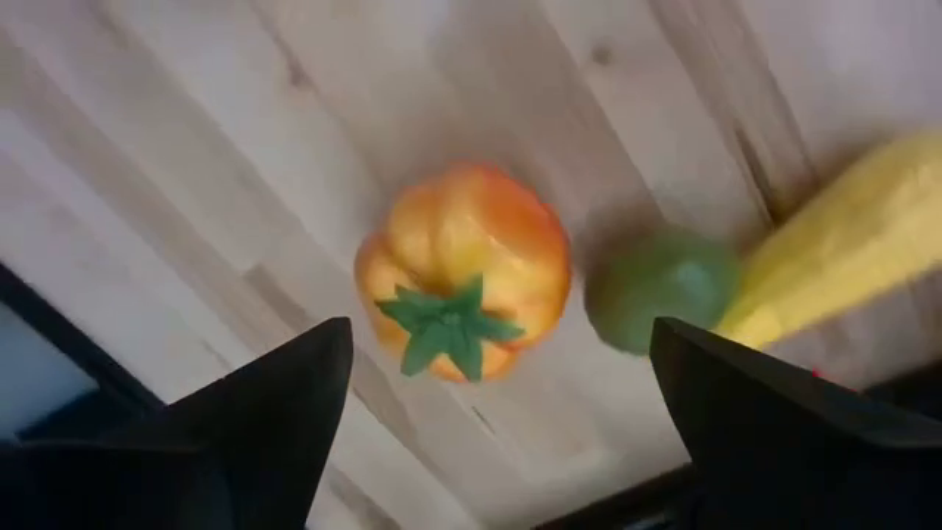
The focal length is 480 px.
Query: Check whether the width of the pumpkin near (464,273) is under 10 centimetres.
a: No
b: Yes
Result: b: Yes
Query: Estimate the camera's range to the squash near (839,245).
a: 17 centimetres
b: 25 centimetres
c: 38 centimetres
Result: a: 17 centimetres
